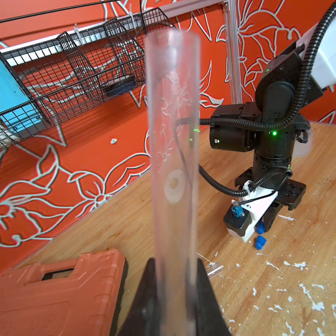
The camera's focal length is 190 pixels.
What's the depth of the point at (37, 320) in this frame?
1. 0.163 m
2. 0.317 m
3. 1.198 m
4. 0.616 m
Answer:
2
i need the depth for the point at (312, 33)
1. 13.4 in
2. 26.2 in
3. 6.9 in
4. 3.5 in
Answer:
3
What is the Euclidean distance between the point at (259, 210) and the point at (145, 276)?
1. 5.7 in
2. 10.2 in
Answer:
2
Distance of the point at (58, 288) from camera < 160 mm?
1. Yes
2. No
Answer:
2
